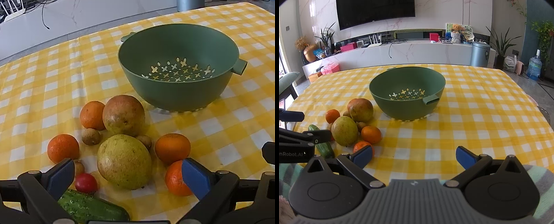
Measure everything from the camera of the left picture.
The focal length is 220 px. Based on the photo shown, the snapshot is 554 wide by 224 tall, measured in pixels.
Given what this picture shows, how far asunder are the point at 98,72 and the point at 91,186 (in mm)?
268

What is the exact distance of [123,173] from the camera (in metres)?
0.225

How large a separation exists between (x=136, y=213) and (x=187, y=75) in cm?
27.2

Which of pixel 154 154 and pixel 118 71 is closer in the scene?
pixel 154 154

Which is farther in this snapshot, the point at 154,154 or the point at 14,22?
the point at 14,22

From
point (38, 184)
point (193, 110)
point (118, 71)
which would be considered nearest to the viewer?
point (38, 184)

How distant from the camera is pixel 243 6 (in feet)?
2.144

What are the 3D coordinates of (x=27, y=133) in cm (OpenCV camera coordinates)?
(-19.8, 3.8, 35.0)

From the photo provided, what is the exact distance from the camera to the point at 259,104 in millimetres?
325

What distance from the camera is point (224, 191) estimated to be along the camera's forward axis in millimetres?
82

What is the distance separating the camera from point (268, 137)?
27.9 centimetres

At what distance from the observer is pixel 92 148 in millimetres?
310

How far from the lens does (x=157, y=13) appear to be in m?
1.683

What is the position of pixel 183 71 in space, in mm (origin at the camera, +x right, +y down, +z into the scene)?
(92, -80, 415)

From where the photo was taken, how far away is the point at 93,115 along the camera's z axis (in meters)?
0.315

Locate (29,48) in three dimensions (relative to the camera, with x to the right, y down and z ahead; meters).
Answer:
(-0.899, -0.534, 1.590)

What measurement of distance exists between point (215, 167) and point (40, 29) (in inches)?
67.45

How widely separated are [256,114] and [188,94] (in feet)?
0.441

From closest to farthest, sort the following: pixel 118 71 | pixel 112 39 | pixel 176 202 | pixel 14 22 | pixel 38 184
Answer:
pixel 38 184, pixel 176 202, pixel 118 71, pixel 112 39, pixel 14 22

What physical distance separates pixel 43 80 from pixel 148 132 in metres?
0.296

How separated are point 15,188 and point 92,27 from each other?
177.6 cm

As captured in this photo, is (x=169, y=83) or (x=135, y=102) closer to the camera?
(x=169, y=83)

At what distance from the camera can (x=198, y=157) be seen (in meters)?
0.278
